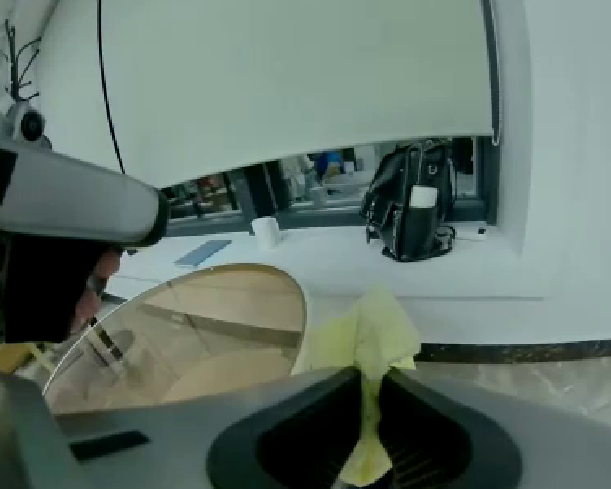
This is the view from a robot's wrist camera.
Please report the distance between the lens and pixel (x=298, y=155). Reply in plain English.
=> The z-distance from the camera to pixel (x=298, y=155) is 777 millimetres.
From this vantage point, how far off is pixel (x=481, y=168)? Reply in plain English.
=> Pixel (x=481, y=168) appears at a camera distance of 608 millimetres.
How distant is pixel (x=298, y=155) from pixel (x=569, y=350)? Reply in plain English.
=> Pixel (x=298, y=155) lies at a distance from pixel (x=569, y=350) of about 1068 millimetres.
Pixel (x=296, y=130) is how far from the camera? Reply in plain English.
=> The estimated depth of pixel (x=296, y=130) from the camera is 743 millimetres.
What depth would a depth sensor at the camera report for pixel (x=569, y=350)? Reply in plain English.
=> The camera sees pixel (x=569, y=350) at a depth of 429 millimetres.
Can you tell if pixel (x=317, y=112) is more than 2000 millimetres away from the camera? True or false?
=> False
